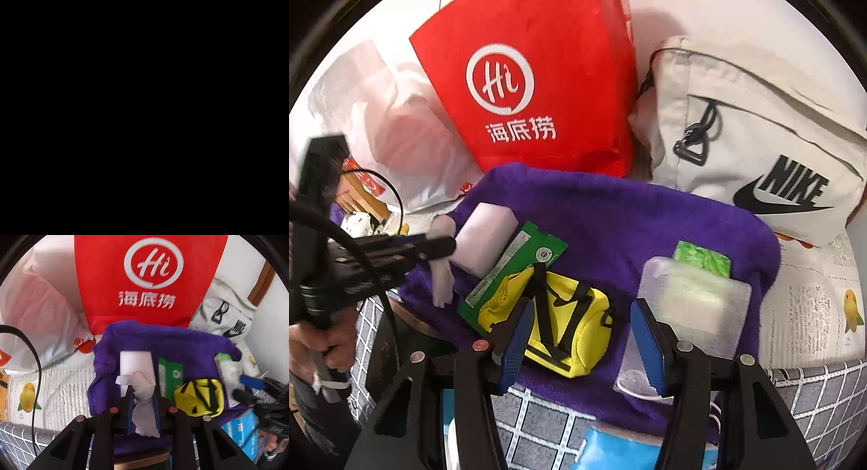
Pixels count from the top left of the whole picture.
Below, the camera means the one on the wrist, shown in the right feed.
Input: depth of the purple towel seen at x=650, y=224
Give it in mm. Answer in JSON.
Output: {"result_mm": 223}
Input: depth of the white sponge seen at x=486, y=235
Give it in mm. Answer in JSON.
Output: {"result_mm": 216}
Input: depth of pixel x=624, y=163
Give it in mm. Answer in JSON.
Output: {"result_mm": 232}
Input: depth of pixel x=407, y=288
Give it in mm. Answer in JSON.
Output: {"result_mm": 186}
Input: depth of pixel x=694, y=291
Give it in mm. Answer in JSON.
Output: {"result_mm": 152}
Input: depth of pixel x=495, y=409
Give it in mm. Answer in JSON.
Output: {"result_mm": 154}
